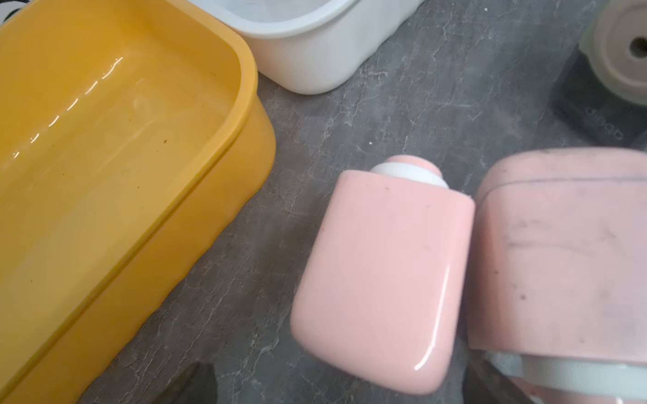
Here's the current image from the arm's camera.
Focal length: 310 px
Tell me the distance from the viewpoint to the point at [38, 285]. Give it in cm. Its depth is about 23.2 cm.
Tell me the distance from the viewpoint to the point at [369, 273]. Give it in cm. Its depth is about 10.2 cm.
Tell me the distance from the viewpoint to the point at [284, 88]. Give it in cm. Its depth is about 23.0 cm.
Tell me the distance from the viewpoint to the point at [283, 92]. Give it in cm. Its depth is about 24.9 cm.
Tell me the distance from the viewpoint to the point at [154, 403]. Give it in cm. Its depth is about 7.7 cm.
